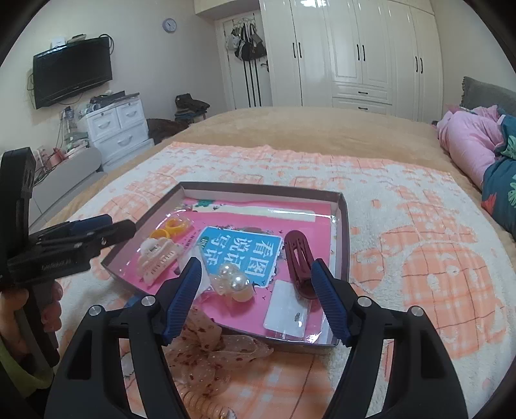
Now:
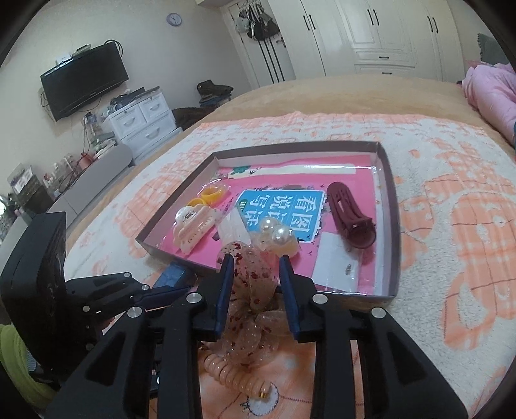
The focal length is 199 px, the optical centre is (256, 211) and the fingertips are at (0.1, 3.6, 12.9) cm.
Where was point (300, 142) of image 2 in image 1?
[265, 185]
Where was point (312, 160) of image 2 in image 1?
[275, 203]
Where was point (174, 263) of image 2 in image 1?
[137, 294]
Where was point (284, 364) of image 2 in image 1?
[239, 393]
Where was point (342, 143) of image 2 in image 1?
[305, 190]
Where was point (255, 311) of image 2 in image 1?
[206, 351]
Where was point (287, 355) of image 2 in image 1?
[240, 385]
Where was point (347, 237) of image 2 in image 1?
[298, 287]
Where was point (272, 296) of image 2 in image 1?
[219, 340]
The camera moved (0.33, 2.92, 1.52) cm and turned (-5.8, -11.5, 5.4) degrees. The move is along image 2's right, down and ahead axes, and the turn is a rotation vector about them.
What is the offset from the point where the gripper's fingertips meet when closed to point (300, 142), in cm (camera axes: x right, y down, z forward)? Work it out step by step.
Same point in image 1: (265, 185)
Lens distortion: too large to triangulate
Depth: about 29.4 cm
Right of the camera: about 7.0 cm
Down from the camera: about -10.9 cm
From the fingertips = (right, down, depth) - fingertips = (7.0, -10.9, 29.4) - (0.1, 3.6, 12.9) = (6.9, -14.5, 16.5) cm
Between the fingers? no
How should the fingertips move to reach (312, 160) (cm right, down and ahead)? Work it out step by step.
Same point in image 1: (275, 203)
Lens distortion: too large to triangulate
Depth: about 29.8 cm
Right of the camera: about 9.0 cm
Down from the camera: about -8.2 cm
From the fingertips = (right, down, depth) - fingertips = (9.0, -8.2, 29.8) - (0.1, 3.6, 12.9) = (8.9, -11.8, 16.9) cm
Between the fingers? no
